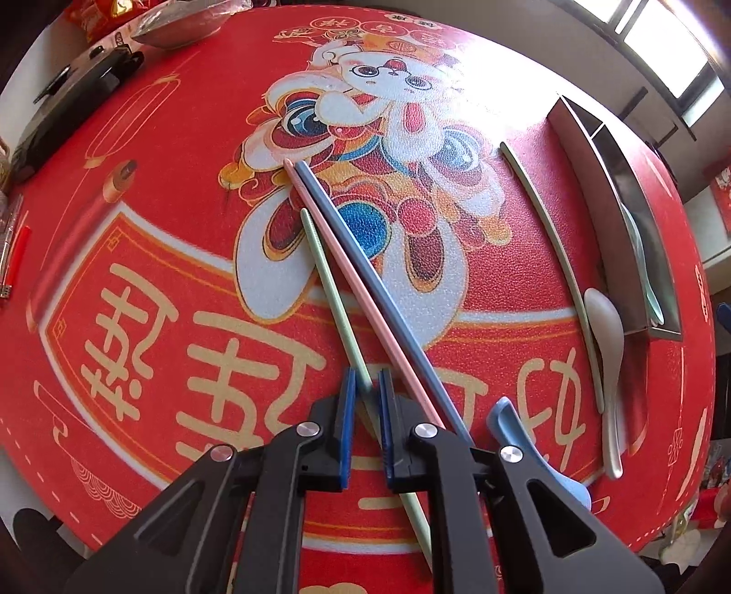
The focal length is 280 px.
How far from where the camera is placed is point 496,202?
173 millimetres

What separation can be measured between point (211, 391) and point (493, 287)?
16.4cm

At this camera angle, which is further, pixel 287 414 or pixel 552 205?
pixel 552 205

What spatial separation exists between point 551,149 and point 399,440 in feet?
0.984

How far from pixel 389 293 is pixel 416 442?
8.4cm

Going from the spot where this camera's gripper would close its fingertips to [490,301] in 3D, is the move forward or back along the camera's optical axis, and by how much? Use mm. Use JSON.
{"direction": "forward", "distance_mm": 20}

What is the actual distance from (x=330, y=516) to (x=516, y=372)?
0.127 m

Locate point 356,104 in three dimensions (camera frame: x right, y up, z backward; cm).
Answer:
(-0.5, 16.2, -18.7)

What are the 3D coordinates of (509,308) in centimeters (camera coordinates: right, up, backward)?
(8.6, -0.3, -15.1)

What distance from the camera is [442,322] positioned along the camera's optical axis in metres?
0.144

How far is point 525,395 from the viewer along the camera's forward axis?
13.7 centimetres

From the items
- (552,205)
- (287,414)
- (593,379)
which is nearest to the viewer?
(287,414)

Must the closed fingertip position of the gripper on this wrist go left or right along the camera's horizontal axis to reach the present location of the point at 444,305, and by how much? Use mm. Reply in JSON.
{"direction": "right", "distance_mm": 44}

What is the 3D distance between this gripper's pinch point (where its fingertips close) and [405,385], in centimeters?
2.1

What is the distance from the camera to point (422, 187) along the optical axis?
16.7 cm

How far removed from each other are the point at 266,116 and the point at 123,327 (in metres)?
0.182

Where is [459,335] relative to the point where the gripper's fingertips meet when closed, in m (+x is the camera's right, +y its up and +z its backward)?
(0.051, 0.018, -0.013)

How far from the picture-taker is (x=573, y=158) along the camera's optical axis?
200 millimetres

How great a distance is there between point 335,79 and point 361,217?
0.537ft

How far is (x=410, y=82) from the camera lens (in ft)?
0.679

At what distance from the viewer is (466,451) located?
6.9 cm

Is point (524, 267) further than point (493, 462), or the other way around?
point (524, 267)

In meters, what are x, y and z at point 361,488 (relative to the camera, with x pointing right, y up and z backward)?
(-0.001, -0.090, -0.117)

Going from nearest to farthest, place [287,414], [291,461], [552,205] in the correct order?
[291,461], [287,414], [552,205]

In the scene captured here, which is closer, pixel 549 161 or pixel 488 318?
pixel 488 318

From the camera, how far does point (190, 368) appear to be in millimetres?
123

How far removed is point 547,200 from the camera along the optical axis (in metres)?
0.182
